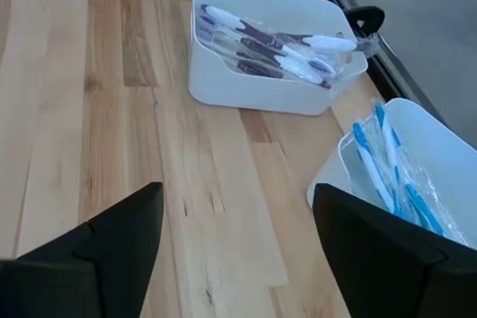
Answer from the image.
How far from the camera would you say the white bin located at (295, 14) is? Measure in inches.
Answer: Depth: 16.7 in.
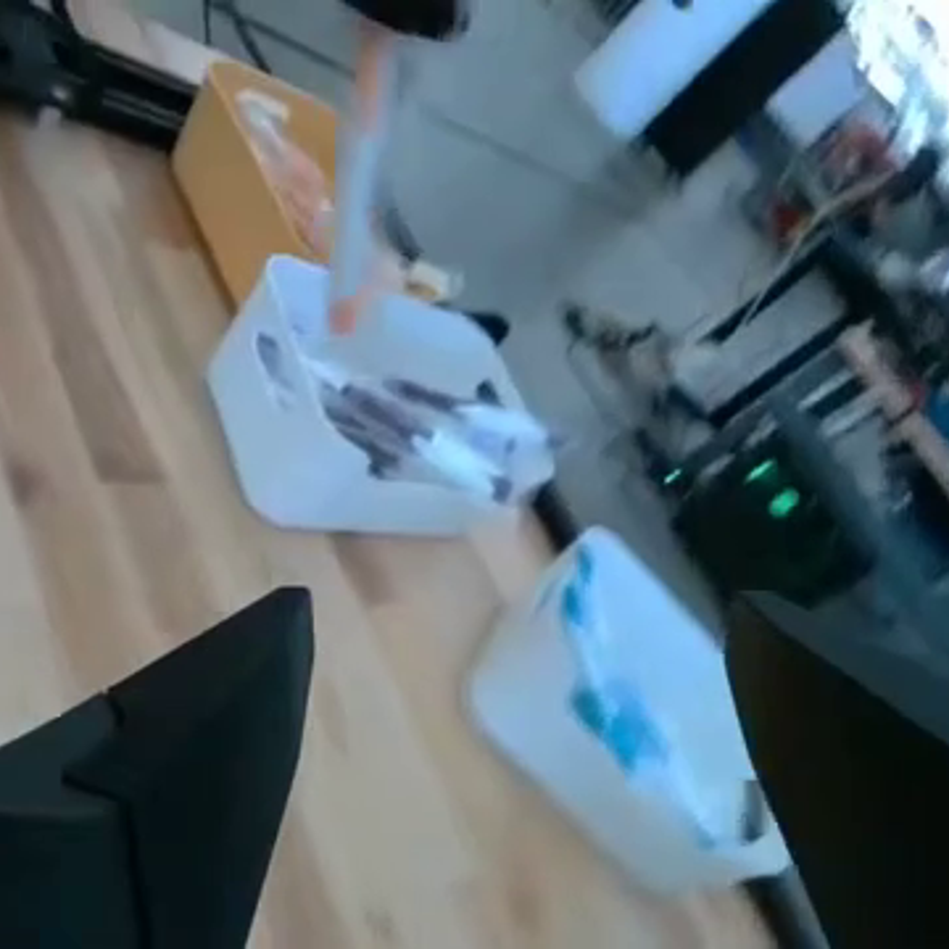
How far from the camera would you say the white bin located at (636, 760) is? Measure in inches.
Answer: Depth: 19.0 in.
